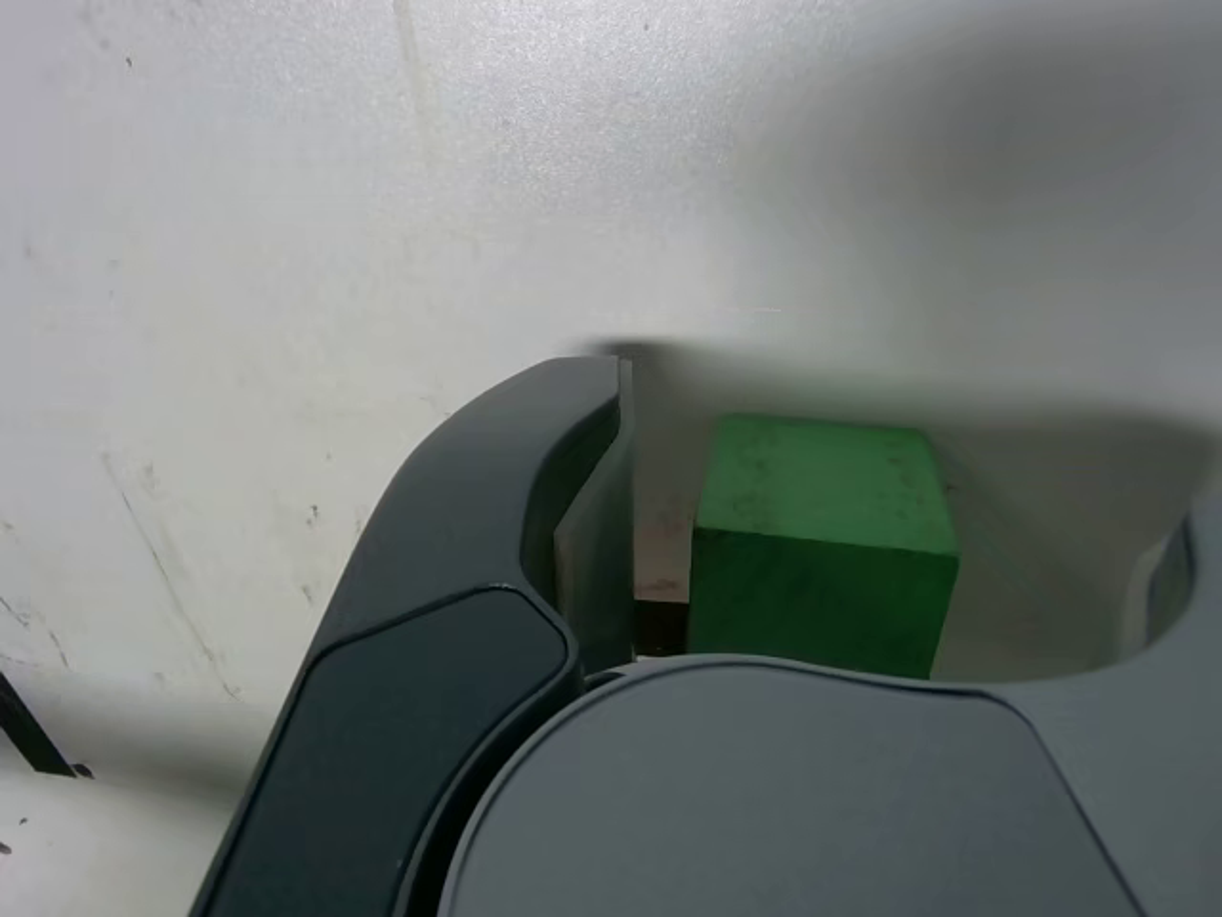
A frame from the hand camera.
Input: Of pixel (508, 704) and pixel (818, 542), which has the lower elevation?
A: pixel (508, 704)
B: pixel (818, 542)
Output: B
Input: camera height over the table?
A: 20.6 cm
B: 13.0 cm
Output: B
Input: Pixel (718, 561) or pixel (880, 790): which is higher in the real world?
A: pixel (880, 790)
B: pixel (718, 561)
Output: A
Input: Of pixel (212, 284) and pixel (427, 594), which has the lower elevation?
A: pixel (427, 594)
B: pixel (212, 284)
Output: B
